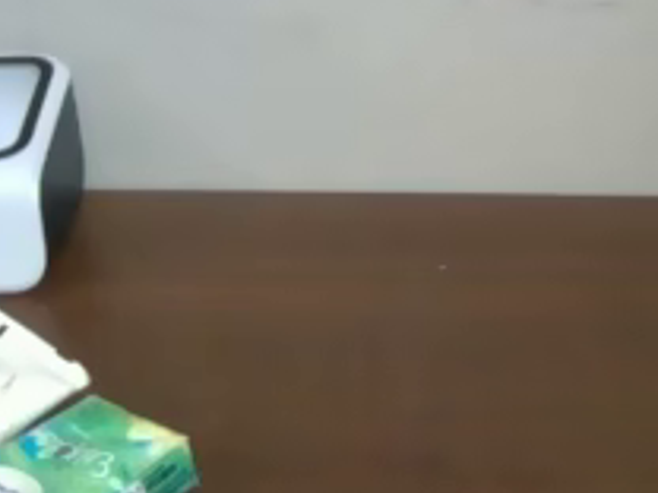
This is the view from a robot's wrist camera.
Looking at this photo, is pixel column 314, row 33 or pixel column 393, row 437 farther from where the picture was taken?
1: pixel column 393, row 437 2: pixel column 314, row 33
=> 2
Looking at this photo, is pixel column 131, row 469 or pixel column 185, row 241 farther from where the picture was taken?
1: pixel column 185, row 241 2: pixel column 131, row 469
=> 1
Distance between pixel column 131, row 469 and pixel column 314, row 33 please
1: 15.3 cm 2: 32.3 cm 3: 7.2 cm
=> 2
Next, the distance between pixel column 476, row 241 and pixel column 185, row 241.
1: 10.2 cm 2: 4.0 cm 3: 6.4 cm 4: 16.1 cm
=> 4
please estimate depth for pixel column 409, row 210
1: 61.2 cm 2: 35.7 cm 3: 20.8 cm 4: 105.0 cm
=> 1
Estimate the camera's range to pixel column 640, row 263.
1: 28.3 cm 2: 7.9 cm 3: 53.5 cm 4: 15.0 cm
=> 3
